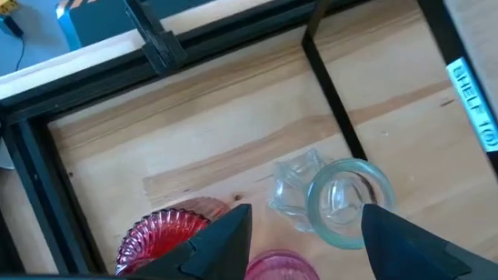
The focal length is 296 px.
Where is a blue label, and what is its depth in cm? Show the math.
Pixel: (472, 103)
Endpoints: (454, 61), (496, 150)
Size in the image = √((496 - 454)² + (150 - 61)²) = 98 px
Actual size ≈ 3.6 cm
Depth = focal length · actual size / size in the image = 296 · 3.6 / 98 = 10.9 cm
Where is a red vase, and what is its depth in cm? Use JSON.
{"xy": [160, 238], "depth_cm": 14.0}
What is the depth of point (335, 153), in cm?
24.7
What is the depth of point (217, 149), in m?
0.239
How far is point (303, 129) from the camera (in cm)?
24.5
